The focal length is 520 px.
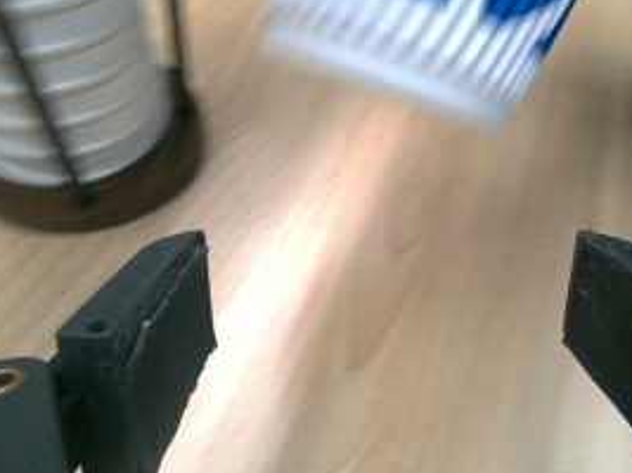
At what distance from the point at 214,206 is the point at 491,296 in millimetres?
125

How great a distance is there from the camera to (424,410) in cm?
18.3

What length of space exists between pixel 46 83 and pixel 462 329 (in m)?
0.174

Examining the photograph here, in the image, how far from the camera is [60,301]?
19.5 centimetres

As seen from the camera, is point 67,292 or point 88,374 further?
point 67,292

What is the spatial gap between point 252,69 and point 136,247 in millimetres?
128

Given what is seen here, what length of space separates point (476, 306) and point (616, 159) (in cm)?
13.6

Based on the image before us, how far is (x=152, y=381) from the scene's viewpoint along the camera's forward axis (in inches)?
3.00

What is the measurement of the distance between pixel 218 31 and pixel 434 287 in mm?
198

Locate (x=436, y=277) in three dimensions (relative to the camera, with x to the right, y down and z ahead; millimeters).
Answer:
(52, 18, 217)

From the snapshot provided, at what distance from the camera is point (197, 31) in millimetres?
301

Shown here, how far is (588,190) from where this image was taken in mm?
257

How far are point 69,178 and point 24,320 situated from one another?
5.4 centimetres

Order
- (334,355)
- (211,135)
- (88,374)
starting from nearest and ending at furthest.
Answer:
(88,374) → (334,355) → (211,135)

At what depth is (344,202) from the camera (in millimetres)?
237

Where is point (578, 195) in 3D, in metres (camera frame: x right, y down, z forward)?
(0.133, -0.021, 0.254)

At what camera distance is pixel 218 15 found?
313 millimetres

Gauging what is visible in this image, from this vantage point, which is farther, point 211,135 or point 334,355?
point 211,135

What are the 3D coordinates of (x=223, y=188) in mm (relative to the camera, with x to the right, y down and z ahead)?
(-41, -22, 234)

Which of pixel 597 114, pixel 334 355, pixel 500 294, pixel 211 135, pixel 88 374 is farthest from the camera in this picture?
pixel 597 114

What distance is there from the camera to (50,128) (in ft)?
0.569

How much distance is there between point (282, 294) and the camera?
20.5 centimetres

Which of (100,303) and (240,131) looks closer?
(100,303)
